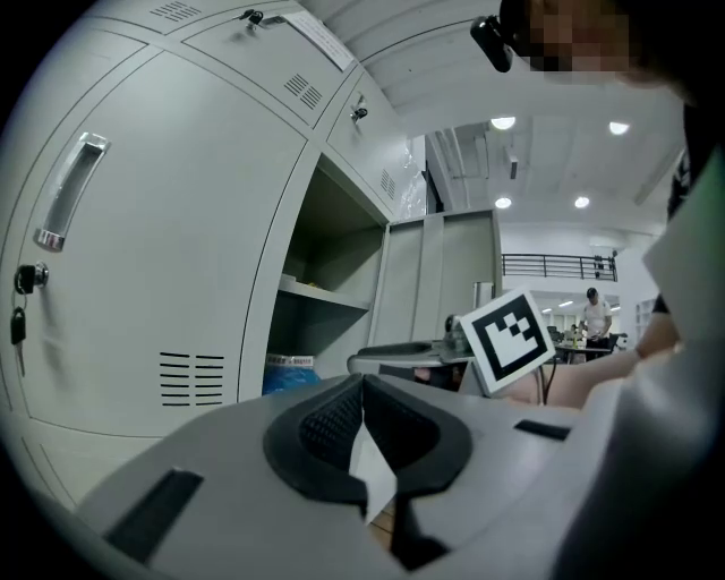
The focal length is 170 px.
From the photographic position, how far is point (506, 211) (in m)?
4.691

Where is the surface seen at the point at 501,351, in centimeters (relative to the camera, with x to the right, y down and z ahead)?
(10.5, 4.6, 10.4)

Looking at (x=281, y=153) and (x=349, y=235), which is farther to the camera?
(x=349, y=235)

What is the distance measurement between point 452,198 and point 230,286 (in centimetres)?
579.5

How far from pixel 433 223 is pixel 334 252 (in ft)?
1.190

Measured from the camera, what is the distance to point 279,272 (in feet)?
0.658

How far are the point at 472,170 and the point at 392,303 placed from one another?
18.577 ft

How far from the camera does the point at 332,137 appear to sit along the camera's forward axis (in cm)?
24.8

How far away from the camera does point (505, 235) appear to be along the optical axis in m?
4.723

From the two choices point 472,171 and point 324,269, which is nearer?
point 324,269

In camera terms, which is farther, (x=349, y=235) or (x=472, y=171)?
(x=472, y=171)

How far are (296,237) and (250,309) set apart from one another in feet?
1.823

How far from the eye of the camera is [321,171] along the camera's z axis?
269mm

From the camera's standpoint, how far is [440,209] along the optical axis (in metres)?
4.604

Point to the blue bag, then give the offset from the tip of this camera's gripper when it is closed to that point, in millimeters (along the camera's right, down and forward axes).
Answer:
(288,370), offset (-183, 139, 256)

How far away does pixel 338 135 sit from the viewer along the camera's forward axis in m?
0.259

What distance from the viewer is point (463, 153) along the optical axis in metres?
3.356

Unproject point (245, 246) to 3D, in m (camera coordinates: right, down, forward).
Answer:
(-0.129, -0.049, 0.165)
